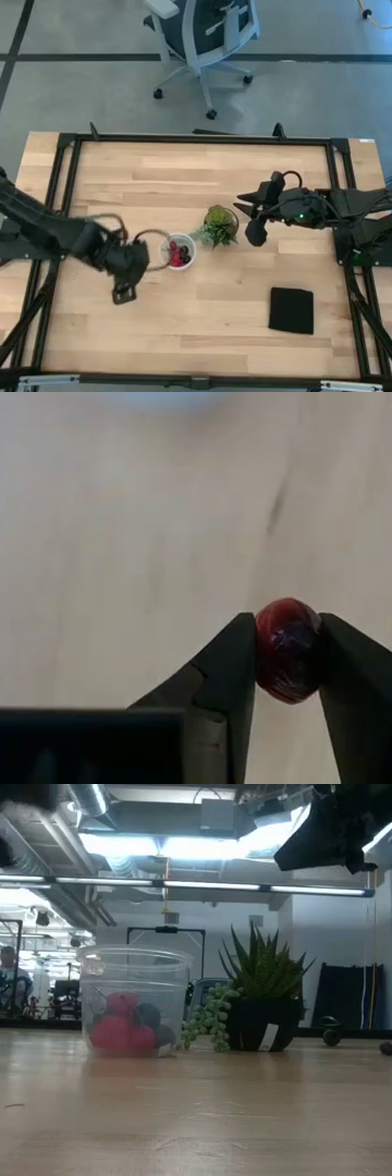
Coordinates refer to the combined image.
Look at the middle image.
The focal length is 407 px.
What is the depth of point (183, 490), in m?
0.21
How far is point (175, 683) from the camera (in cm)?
6.8
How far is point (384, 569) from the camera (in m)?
0.22
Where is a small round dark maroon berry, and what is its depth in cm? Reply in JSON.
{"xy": [286, 648], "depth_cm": 10.0}
